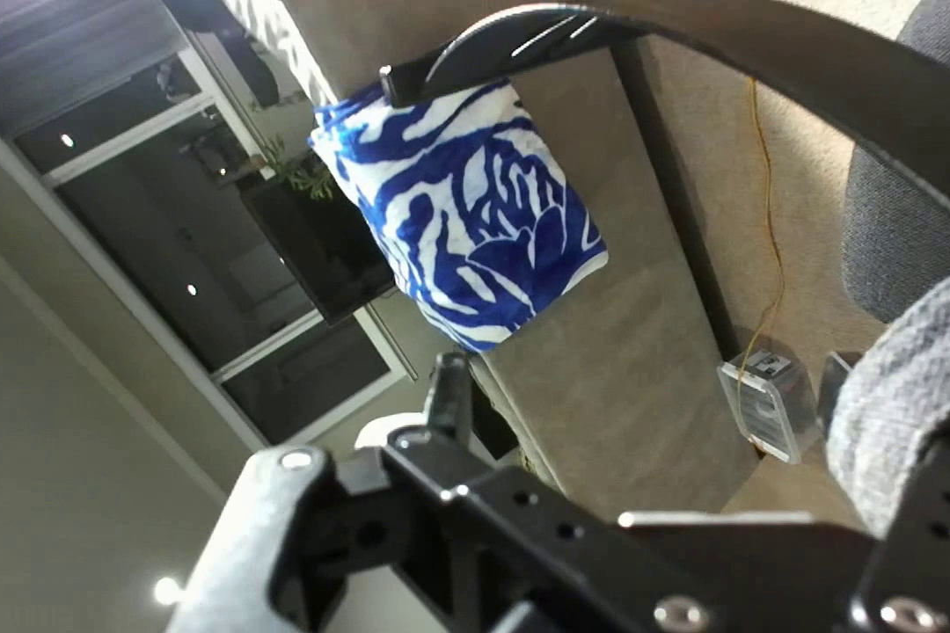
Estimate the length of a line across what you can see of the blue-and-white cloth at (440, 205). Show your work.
True size ≈ 42.2 cm
Endpoints: (378, 243), (544, 143)
Size in pixels = sqrt((544 - 378)^2 + (243 - 143)^2) = 194 px
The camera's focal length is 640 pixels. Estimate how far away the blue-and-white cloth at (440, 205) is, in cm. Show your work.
Depth = focal length * true size / size in pixels = 640 * 42.2 / 194 = 139.2 cm
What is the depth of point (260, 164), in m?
3.874
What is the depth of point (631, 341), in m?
1.785
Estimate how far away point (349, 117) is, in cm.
124.6
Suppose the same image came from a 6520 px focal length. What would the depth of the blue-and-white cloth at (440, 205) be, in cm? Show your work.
Depth = focal length * true size / size in pixels = 6520 * 42.2 / 194 = 1418.3 cm
